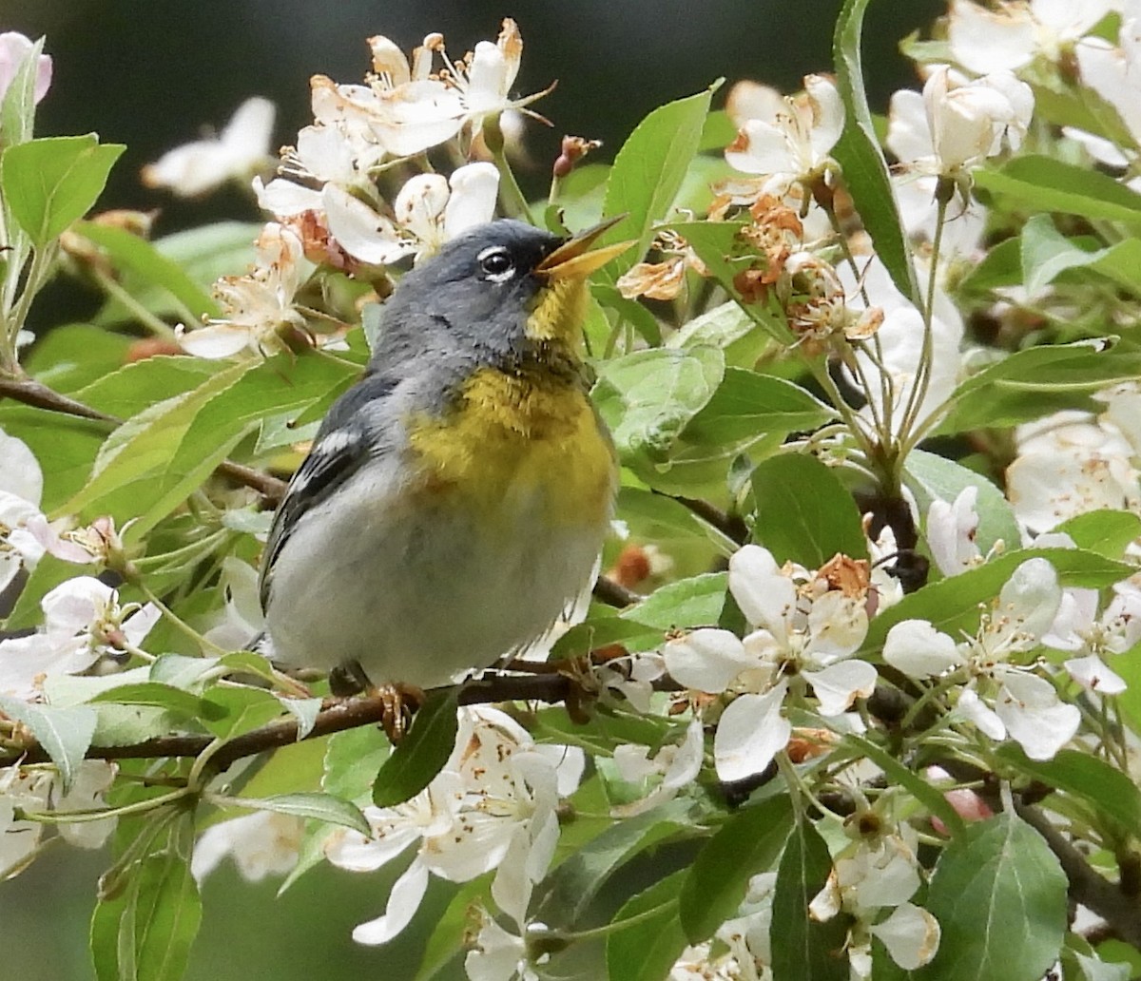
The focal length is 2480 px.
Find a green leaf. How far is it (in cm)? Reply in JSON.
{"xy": [985, 587], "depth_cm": 30.0}
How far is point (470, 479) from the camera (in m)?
0.37
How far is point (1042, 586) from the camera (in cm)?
29.3
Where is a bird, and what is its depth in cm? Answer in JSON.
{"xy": [451, 472], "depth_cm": 37.1}
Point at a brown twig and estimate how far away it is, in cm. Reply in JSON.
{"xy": [324, 723], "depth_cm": 32.1}
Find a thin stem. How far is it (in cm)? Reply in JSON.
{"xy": [929, 337], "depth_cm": 31.9}
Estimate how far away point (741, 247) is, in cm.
32.4
